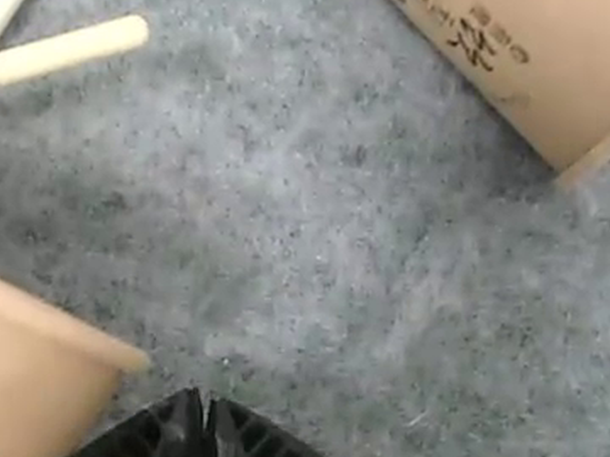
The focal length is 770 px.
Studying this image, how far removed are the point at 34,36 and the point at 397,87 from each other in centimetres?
7.5

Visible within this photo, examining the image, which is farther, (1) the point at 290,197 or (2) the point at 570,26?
(1) the point at 290,197

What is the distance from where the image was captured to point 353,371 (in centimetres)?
15.1

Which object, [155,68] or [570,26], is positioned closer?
[570,26]

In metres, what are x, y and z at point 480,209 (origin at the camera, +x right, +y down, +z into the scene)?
(0.036, -0.004, 0.166)

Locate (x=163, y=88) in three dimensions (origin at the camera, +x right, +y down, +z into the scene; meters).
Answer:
(-0.029, -0.028, 0.157)

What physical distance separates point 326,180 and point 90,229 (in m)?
0.05

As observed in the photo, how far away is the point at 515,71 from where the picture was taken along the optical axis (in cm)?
13.9

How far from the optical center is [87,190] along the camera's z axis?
14.8cm

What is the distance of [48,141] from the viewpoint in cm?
14.9

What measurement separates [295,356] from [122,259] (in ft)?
0.13

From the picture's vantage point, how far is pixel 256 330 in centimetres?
14.8

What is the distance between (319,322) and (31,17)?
8.4 cm

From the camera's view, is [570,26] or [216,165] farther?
[216,165]

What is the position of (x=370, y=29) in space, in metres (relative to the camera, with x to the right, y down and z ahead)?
(0.014, -0.043, 0.171)

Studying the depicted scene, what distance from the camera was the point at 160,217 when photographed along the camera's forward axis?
15.0 cm

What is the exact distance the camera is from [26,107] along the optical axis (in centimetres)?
14.9

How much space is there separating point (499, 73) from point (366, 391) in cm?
6.3

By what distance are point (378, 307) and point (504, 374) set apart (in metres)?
0.03

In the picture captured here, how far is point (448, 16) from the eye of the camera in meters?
0.14

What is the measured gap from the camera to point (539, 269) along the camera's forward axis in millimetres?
166
